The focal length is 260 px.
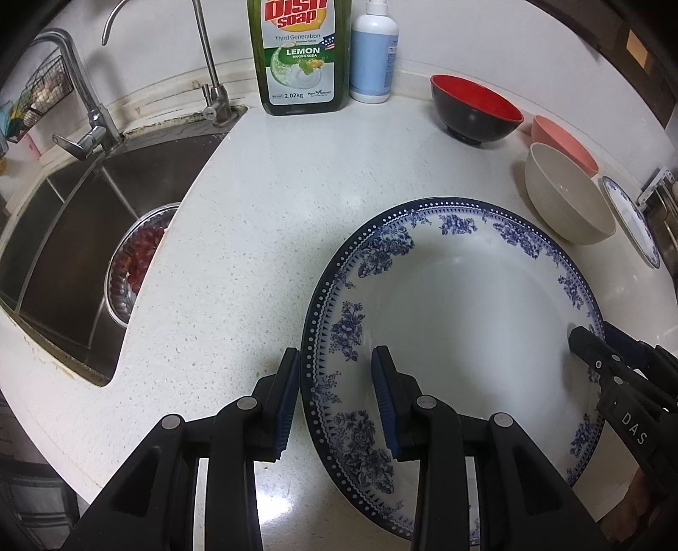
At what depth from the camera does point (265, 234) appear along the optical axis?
0.18 m

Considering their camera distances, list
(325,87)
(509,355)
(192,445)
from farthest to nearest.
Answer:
(325,87)
(509,355)
(192,445)

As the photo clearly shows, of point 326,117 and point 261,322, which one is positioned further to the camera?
point 326,117

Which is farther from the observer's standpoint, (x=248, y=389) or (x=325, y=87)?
(x=325, y=87)

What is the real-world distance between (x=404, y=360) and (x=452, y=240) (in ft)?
0.27

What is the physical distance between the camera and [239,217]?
185mm

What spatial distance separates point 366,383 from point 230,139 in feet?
0.92

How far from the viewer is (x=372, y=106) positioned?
10.85 inches

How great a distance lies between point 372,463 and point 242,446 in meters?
0.06

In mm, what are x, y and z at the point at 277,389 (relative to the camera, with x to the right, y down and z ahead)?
(-21, 36, 86)

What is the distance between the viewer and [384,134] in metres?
0.24

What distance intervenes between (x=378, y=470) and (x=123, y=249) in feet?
1.64

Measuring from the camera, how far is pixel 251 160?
0.22 metres

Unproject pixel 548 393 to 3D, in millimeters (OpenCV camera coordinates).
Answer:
(133, 66, 113)

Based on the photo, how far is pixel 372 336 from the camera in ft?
0.41

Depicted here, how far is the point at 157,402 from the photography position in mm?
123

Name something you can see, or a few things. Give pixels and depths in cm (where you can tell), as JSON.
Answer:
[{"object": "sink", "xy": [63, 237]}, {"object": "large blue-and-white floral plate", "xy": [466, 318], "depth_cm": 14.0}]

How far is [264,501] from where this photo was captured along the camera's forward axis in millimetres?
102
